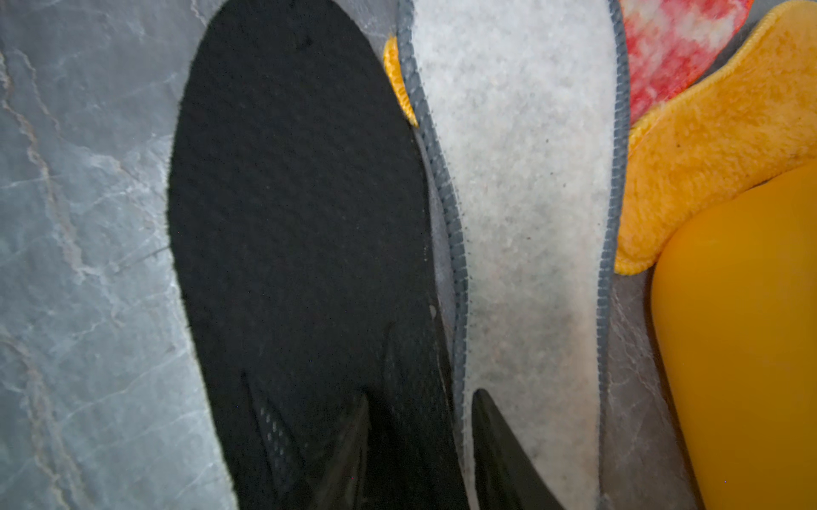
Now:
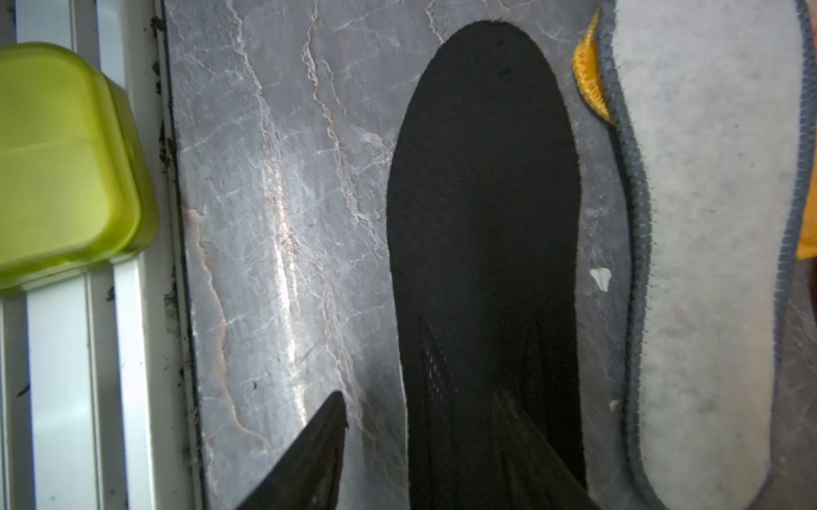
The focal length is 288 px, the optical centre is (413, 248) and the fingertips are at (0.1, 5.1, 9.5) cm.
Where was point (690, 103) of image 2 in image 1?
[498, 115]
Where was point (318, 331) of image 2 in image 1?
[21, 440]
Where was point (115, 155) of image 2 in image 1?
out of view
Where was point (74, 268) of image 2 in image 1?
out of view
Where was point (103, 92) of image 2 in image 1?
out of view
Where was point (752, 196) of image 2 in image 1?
[567, 219]
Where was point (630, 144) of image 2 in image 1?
[438, 163]
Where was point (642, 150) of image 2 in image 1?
[450, 170]
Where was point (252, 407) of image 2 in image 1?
out of view
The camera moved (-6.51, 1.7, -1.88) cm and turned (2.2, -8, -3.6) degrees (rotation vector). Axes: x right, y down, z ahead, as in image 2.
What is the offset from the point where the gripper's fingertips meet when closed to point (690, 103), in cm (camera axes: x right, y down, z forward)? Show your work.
Same point in image 1: (498, 115)
Lens distortion: small
Corrected for the turn = (498, 115) rotated by (-2.2, 8, 3.6) degrees = (550, 128)
Shift in x = 550 - 690 = -140 px
Pixels from centre = 550 - 413 = 137 px
Depth = (focal length * move right - pixels from centre * move ahead) / shift = (288 * (-6.51) - 137 * (-1.88)) / (-140) = (-1874.88 - (-257.56)) / (-140) = -1617.32 / (-140) = 11.6 cm
Right of the camera: about 11.2 cm
Down from the camera: about -5.4 cm
Offset = (right, down, depth) - fingertips = (11.2, -5.4, 11.6) - (0.1, 5.1, 9.5) = (11.1, -10.5, 2.1) cm
Is that point where the fingertips would close? no
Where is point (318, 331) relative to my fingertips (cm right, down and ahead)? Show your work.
Same point in image 1: (21, 440)
Lens distortion: small
Corrected for the turn = (21, 440) rotated by (-2.2, 8, 3.6) degrees = (102, 404)
Shift in x = 102 - 318 = -216 px
Pixels from centre = 102 - 413 = -311 px
Depth = (focal length * move right - pixels from centre * move ahead) / shift = (288 * (-6.51) - (-311) * (-1.88)) / (-216) = (-1874.88 - 584.68) / (-216) = -2459.56 / (-216) = 11.4 cm
Right of the camera: about -3.8 cm
Down from the camera: about 3.1 cm
Offset = (right, down, depth) - fingertips = (-3.8, 3.1, 11.4) - (0.1, 5.1, 9.5) = (-3.9, -2.0, 1.9) cm
Is that point where the fingertips would close? no
